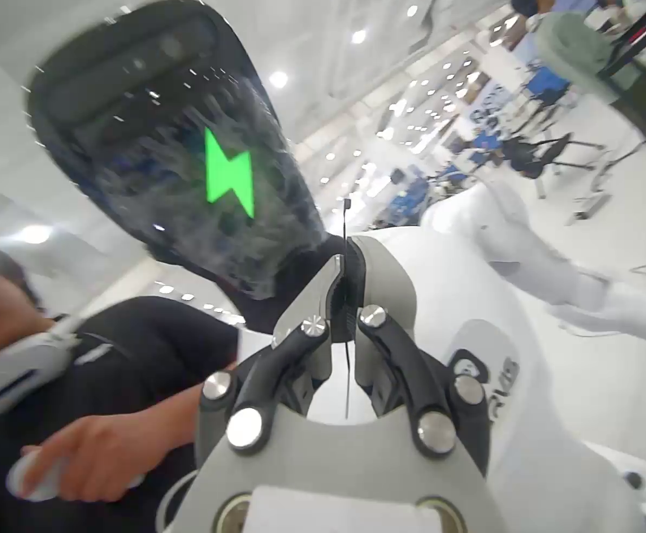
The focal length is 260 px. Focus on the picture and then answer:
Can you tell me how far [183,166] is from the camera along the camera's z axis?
0.177 meters

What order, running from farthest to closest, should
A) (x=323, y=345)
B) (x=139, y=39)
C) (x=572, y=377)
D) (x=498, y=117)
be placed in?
(x=498, y=117)
(x=572, y=377)
(x=139, y=39)
(x=323, y=345)

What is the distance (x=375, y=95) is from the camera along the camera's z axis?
4.873 meters

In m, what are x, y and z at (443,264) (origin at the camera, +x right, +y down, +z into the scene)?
(0.124, -0.002, 0.257)

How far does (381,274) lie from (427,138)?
5955 millimetres

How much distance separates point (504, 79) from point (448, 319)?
21.307ft

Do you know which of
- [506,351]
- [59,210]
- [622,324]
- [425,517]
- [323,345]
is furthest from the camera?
[59,210]

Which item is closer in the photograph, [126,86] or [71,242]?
[126,86]

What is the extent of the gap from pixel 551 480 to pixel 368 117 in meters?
5.694

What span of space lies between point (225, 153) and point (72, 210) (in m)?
4.262

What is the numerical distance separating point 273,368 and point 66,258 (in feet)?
16.120

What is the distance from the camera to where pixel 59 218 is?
10.138 ft

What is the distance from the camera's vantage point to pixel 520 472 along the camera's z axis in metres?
0.215

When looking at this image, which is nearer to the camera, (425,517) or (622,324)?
(425,517)

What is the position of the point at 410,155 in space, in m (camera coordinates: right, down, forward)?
(1.805, -2.233, 5.037)

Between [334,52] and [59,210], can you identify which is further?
[334,52]

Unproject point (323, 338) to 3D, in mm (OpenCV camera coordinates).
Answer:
(1, 23, 83)

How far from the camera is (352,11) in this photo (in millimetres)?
3370

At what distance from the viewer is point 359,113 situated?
4.903 m

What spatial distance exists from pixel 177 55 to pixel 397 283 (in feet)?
0.668

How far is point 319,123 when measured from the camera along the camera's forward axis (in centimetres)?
499.6

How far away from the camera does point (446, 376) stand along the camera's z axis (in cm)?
7.3

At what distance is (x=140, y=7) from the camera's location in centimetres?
14.8
